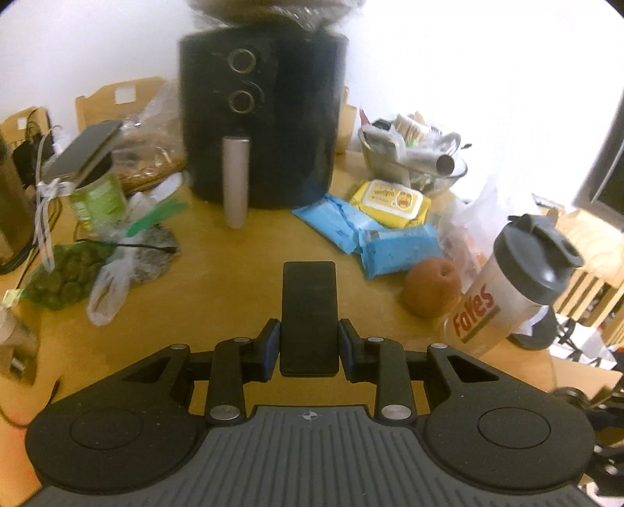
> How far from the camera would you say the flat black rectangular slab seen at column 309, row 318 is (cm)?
~14.2 centimetres
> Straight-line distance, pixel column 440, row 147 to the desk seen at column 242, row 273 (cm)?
~39.3 centimetres
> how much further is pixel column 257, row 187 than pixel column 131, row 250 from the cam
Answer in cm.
~8.9 centimetres
